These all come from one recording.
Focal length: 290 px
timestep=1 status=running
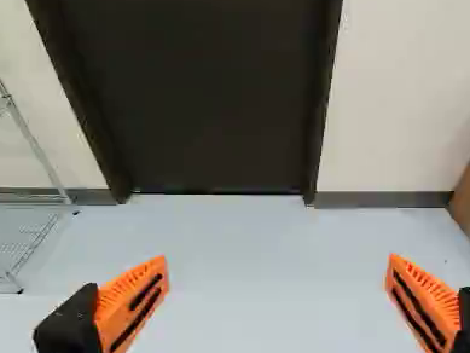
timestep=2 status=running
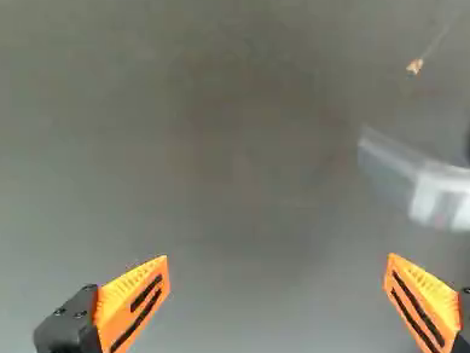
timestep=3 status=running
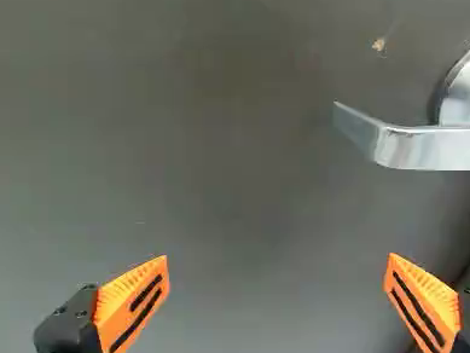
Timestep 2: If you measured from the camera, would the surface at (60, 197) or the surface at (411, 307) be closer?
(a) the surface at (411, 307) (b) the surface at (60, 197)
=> a
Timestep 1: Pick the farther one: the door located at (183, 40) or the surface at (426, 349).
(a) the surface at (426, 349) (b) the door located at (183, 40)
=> b
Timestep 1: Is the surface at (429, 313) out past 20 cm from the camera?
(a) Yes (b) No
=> b
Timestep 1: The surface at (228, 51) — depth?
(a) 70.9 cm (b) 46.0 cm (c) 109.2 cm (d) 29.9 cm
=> c
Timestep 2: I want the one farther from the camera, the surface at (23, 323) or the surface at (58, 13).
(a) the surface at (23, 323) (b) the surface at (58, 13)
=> a
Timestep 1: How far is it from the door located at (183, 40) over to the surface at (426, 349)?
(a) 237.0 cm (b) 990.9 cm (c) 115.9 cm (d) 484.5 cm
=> c
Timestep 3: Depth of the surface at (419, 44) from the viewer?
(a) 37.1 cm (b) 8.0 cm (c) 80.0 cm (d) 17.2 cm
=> d
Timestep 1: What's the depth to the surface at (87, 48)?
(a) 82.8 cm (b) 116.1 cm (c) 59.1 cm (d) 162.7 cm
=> b
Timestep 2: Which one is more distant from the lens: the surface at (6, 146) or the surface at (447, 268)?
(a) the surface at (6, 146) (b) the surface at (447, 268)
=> b
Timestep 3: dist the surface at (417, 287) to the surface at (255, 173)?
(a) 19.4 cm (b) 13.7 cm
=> b
